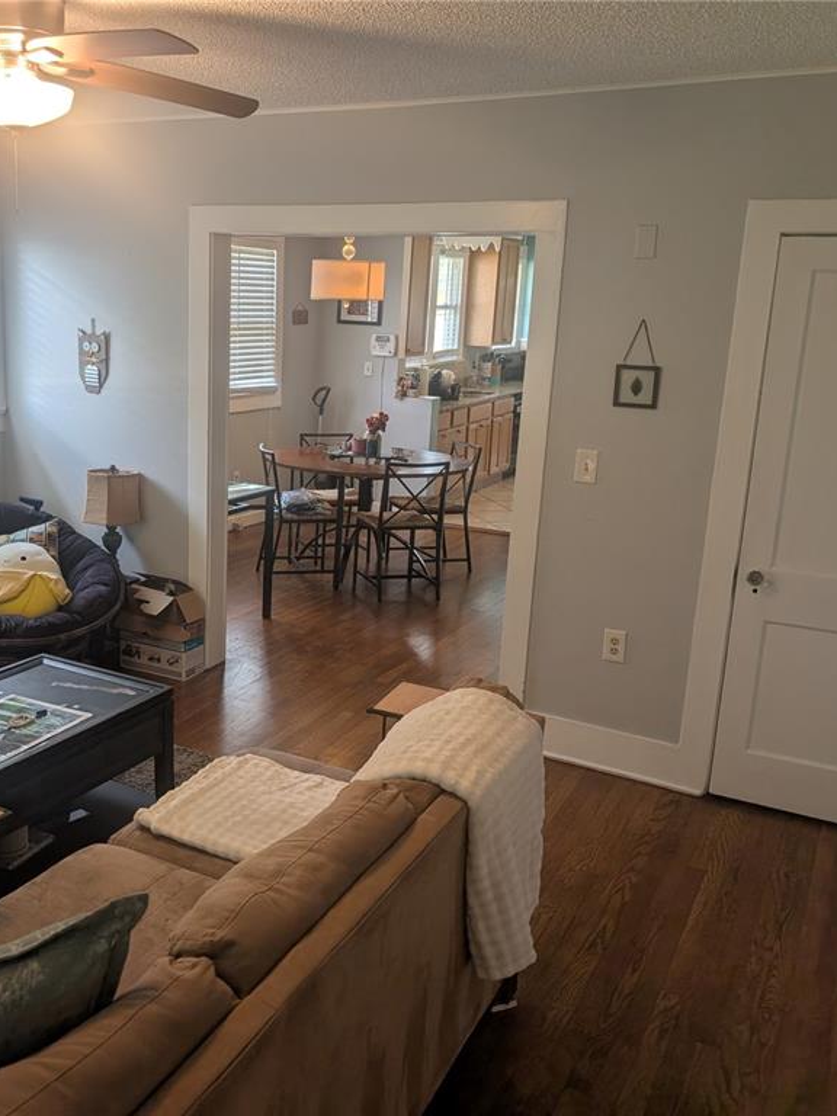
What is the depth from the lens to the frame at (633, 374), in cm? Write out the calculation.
Opposite edges: (642, 318), (636, 409)
Actual size across the line of sight ≈ 32.2 cm
Size in the image = √((642 - 636)² + (409 - 318)²) = 91 px
Focal length ≈ 1030 px
Distance from the camera = focal length × actual size / size in the image = 1030 × 32.2 / 91 = 364.5 cm
